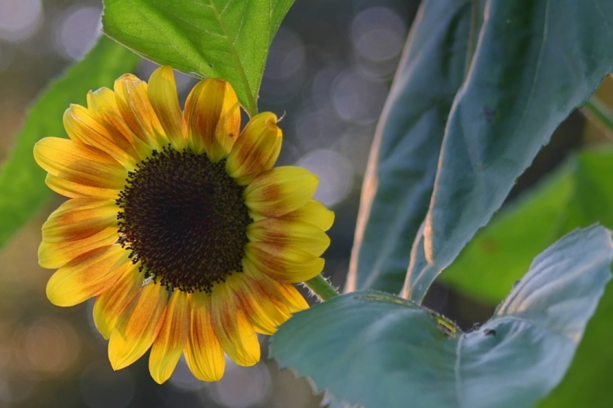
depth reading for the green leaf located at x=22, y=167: 43.8cm
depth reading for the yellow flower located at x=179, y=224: 39.6cm
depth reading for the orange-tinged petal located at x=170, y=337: 37.1cm
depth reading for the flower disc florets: 40.1cm
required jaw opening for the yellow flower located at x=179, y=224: 10.4cm
